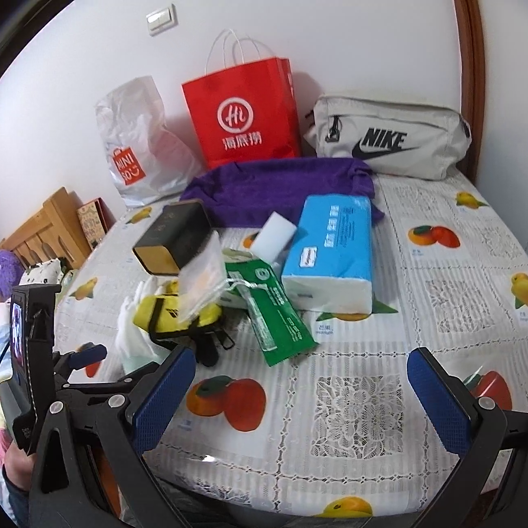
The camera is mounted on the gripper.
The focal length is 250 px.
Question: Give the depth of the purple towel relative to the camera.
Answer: 0.482 m.

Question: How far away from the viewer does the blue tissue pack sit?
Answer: 0.233 m.

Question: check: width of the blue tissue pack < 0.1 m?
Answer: Yes.

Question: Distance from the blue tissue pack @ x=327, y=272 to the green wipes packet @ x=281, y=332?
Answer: 0.072 m.

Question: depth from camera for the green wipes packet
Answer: 0.234 m.

